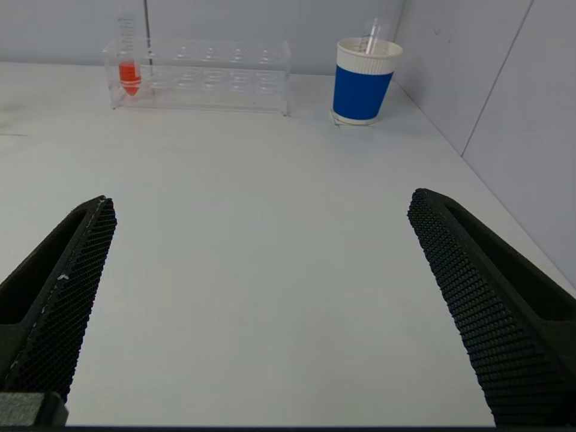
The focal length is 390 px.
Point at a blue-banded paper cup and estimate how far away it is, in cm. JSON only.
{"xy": [363, 69], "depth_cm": 45.6}
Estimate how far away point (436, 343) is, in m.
0.251
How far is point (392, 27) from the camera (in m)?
0.636
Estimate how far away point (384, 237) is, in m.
0.333
